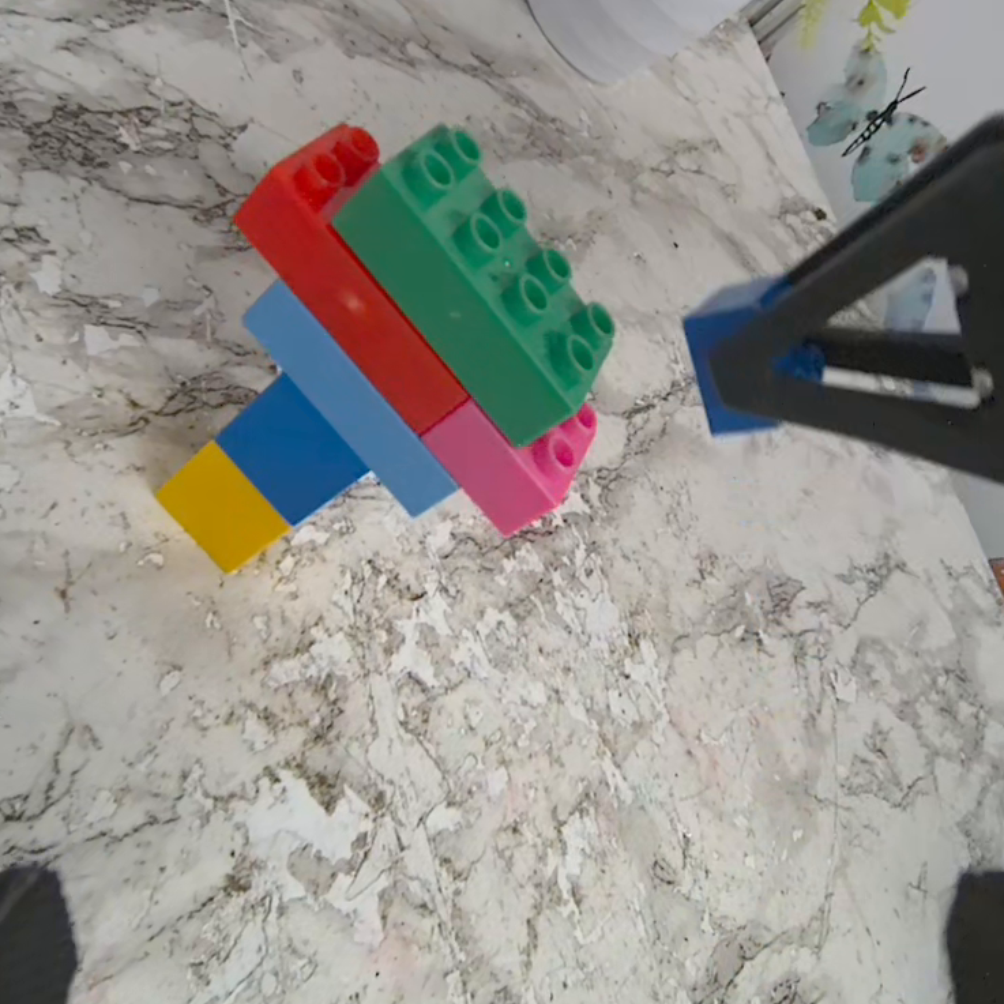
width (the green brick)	32 millimeters
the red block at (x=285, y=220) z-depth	199 millimeters
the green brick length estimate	63 millimeters
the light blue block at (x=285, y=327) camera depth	215 millimeters
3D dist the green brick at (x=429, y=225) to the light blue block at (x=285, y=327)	48 millimeters
